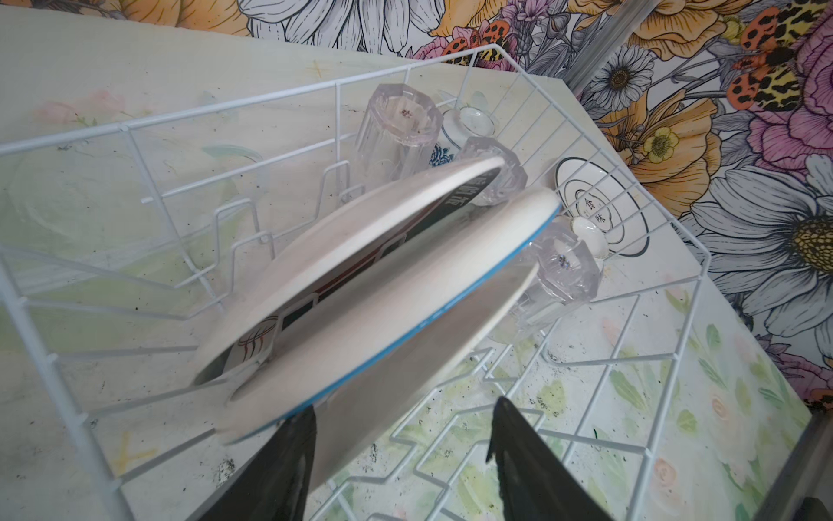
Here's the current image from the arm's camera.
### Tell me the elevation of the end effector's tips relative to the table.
I'd estimate 16.3 cm.

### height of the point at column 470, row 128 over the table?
It's 8.1 cm up.

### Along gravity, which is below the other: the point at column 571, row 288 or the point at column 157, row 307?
It's the point at column 157, row 307.

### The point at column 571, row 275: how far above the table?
Its height is 11.2 cm.

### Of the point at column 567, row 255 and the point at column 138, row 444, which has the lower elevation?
It's the point at column 138, row 444.

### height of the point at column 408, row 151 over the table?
Its height is 10.3 cm.

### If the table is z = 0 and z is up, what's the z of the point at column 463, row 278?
It's 19.4 cm up.

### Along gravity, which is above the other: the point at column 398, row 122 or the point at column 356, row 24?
It's the point at column 398, row 122.

